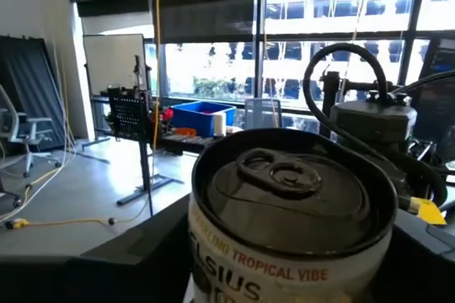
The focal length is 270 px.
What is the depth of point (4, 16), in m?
3.79
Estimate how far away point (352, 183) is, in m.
0.08
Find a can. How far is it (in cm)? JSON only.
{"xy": [293, 203], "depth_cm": 7.2}
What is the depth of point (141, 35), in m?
3.65
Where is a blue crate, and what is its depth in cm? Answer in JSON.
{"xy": [192, 114], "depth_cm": 247.6}
